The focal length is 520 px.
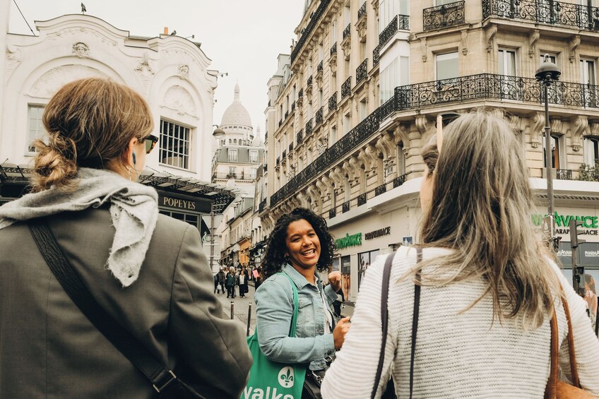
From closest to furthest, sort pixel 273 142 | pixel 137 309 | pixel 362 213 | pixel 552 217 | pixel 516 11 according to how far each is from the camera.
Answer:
pixel 137 309 < pixel 552 217 < pixel 516 11 < pixel 362 213 < pixel 273 142

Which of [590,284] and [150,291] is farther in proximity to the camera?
[590,284]

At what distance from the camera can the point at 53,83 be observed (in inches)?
708

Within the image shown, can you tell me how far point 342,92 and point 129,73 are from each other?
561 inches

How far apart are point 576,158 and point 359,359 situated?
75.8ft

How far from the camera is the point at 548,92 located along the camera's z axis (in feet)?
69.6

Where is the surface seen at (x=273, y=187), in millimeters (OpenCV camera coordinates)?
(-2488, -1159, 49875)

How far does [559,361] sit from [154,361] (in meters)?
1.31

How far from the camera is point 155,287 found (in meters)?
1.61

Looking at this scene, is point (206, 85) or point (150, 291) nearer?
point (150, 291)

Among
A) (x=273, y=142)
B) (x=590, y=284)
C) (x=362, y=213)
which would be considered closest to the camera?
(x=590, y=284)

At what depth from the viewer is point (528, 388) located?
61.6 inches

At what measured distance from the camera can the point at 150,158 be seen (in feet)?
63.6

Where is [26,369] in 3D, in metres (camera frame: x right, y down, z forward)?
(-0.83, 0.52, 1.57)

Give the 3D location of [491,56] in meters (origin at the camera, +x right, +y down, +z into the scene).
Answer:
(7.84, -5.81, 21.05)

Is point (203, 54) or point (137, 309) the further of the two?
point (203, 54)

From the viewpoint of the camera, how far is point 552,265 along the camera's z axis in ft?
5.52

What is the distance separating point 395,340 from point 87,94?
4.29ft

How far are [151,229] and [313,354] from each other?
1.62 meters

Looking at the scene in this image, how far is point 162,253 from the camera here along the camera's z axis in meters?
1.64

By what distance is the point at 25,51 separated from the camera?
17.7m

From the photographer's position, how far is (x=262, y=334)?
9.92 feet

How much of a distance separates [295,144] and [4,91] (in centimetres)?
2568
